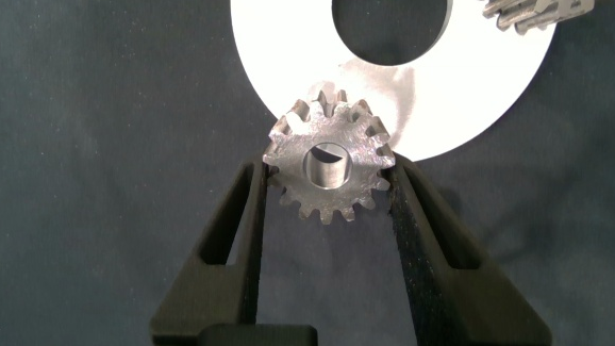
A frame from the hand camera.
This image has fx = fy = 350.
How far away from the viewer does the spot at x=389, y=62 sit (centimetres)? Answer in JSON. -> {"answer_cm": 15.5}
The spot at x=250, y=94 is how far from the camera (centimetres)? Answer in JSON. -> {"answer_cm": 16.0}
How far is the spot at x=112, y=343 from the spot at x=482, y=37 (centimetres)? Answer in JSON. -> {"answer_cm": 24.8}
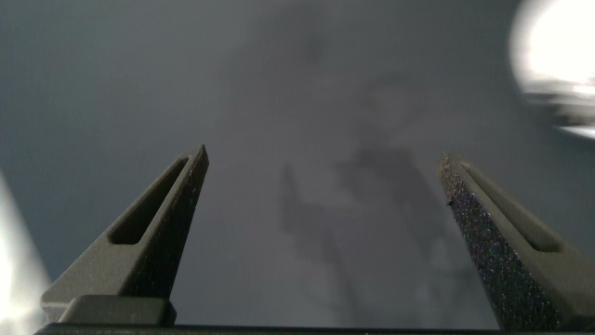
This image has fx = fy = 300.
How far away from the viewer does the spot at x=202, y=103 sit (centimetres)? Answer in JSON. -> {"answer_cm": 26.9}
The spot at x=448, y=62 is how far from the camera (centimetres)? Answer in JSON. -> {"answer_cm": 22.5}
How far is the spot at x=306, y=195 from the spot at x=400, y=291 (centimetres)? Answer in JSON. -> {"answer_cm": 11.0}
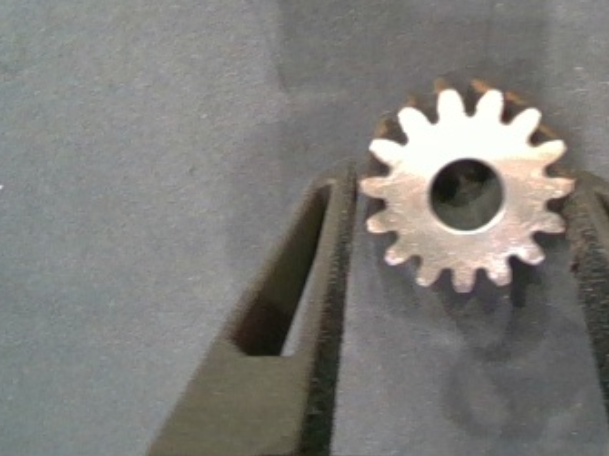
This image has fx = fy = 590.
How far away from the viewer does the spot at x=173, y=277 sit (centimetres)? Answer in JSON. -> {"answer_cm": 15.8}
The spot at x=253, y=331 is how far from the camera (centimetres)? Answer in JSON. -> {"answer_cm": 8.5}
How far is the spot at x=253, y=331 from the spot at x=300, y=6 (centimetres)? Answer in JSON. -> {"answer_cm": 7.8}
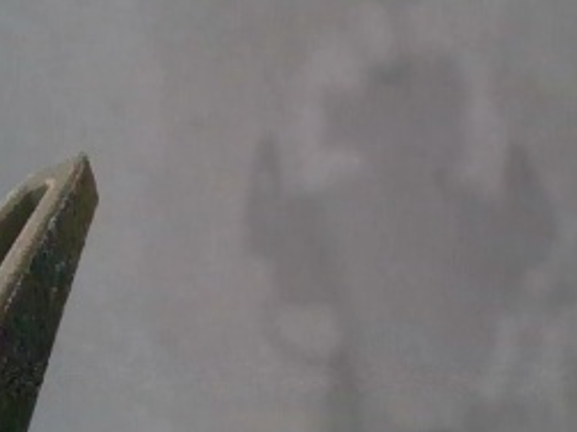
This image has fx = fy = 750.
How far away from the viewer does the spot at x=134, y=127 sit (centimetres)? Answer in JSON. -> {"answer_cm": 33.9}
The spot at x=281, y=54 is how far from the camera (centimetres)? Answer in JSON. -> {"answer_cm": 32.4}
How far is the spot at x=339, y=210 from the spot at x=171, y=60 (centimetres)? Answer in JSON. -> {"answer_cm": 9.9}
